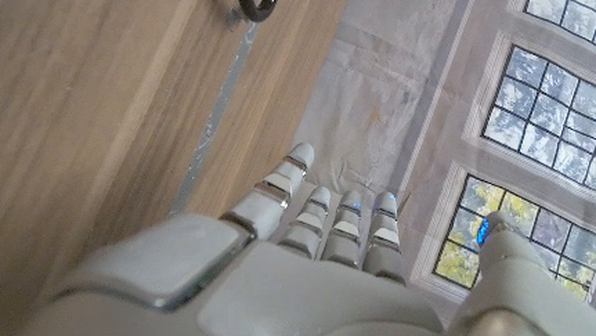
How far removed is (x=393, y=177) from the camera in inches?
19.21

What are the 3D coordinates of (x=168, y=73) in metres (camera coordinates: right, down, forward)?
(-0.075, -0.052, 0.211)

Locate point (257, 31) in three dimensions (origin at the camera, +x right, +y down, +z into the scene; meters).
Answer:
(-0.032, -0.113, 0.297)

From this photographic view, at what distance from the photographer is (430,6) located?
0.53 m

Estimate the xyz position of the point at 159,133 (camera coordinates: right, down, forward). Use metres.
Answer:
(-0.085, -0.020, 0.223)

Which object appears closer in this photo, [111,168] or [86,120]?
[86,120]

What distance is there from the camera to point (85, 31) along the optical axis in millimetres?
157

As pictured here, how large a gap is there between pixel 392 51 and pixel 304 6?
0.21 meters

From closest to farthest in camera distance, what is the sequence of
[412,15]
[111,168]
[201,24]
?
1. [111,168]
2. [201,24]
3. [412,15]

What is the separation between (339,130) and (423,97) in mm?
154

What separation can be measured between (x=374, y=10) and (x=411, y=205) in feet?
1.07

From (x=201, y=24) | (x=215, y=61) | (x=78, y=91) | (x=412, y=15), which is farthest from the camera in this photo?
(x=412, y=15)

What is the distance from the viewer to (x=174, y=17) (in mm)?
200

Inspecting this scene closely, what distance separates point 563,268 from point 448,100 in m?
0.33

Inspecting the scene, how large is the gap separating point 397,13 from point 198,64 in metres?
0.43

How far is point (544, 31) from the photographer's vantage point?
483 mm

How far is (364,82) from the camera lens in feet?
1.73

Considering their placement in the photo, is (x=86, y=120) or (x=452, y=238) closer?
(x=86, y=120)

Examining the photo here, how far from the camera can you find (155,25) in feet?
0.62

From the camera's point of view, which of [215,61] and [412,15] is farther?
[412,15]

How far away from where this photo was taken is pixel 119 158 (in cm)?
19.9

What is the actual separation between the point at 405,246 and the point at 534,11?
1.486 ft

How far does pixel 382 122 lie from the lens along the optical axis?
508 mm
